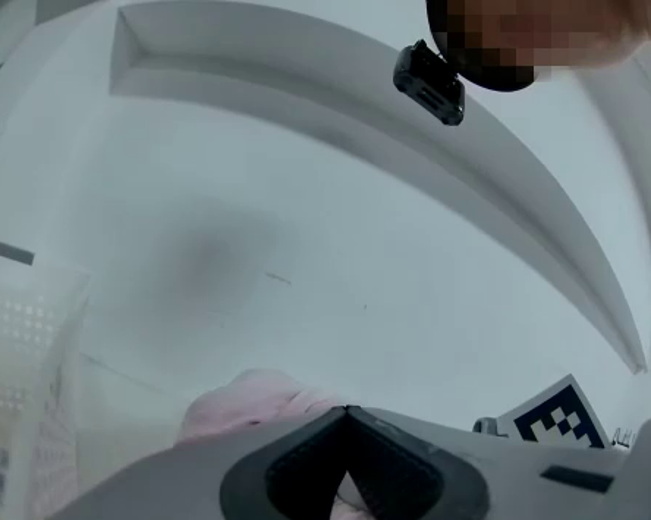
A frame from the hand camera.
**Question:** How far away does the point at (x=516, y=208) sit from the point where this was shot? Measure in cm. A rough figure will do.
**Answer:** Close to 55 cm.

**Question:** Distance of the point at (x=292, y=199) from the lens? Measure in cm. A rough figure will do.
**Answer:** Depth: 43 cm.

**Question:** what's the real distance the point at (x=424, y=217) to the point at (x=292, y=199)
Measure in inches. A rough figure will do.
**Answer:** Roughly 11 in in a straight line.

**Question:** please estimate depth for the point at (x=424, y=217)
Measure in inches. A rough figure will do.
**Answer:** Estimated at 19 in.

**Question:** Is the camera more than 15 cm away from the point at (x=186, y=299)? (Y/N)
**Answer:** Y

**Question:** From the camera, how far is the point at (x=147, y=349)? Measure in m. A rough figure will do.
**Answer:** Roughly 0.34 m.

